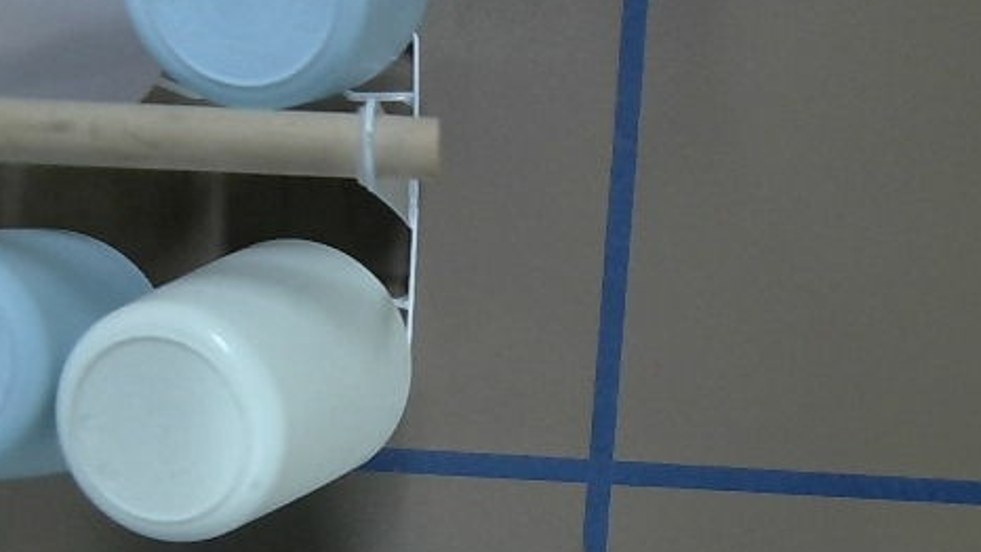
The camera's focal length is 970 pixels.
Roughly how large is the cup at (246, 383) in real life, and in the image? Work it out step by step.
Actual size ≈ 9.8 cm
Endpoints: (71, 471), (395, 309)
Size in pixels = sqrt((395 - 71)^2 + (471 - 309)^2) = 362 px
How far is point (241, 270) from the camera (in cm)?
25.2
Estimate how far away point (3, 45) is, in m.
0.236
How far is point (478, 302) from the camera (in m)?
0.386
